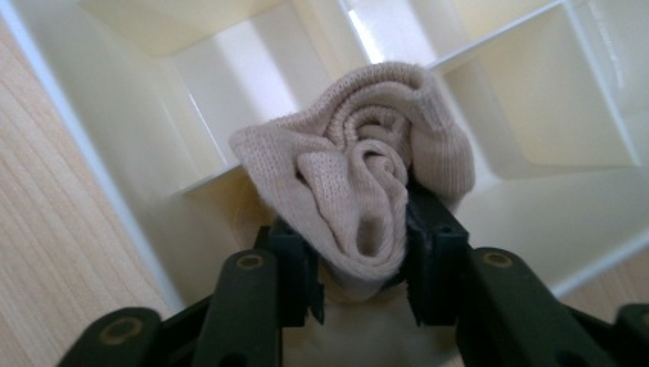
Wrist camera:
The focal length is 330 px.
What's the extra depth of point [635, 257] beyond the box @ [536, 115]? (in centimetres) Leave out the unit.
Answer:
2.7
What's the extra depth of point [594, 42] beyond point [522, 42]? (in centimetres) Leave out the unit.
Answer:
3.0
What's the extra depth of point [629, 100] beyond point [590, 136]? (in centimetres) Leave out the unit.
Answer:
3.5
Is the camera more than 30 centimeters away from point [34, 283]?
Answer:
No
